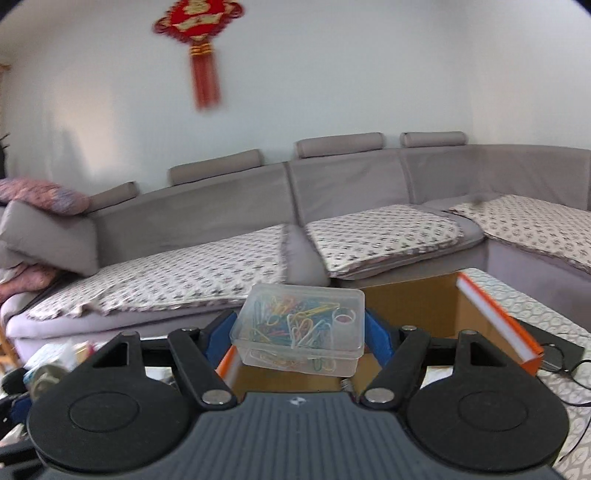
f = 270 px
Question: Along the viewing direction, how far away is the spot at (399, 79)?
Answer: Roughly 1206 millimetres

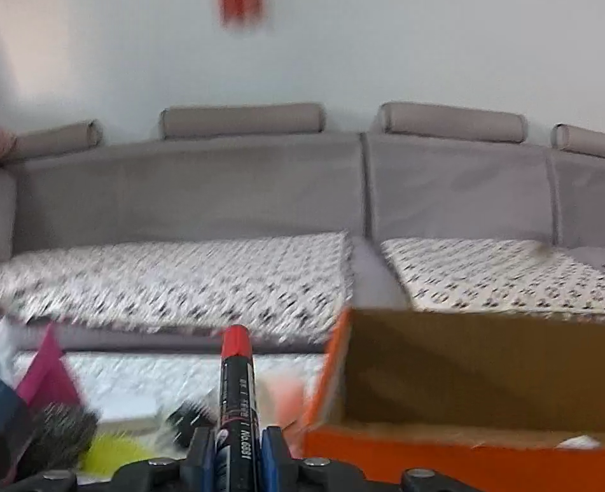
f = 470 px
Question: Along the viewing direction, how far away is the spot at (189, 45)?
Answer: Roughly 1288 millimetres

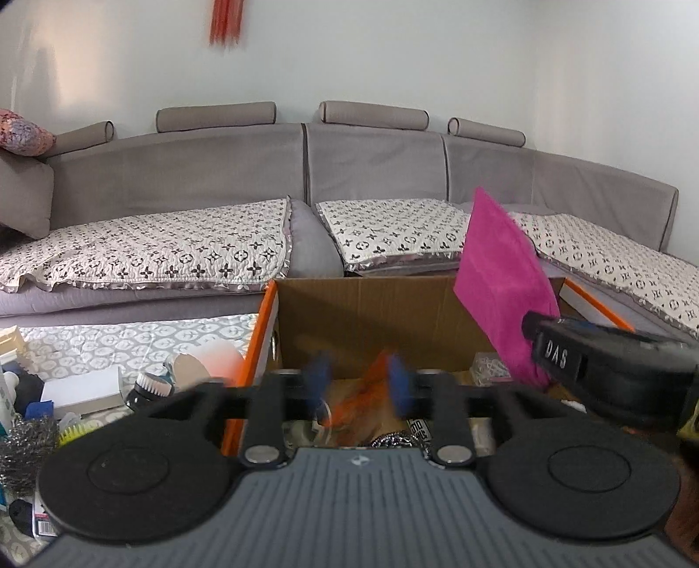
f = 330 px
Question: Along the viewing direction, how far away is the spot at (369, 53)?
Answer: Roughly 1130 millimetres

